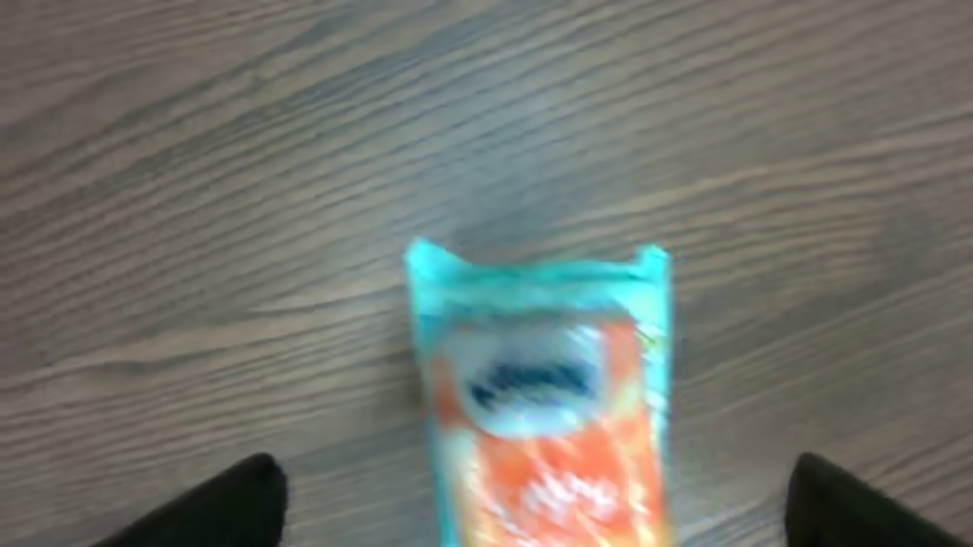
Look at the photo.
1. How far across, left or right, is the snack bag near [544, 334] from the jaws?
My estimate is 0.5 centimetres to the right.
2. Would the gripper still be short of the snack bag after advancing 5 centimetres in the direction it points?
no
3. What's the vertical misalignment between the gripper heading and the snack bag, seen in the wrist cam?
Offset is 0.8 centimetres up.
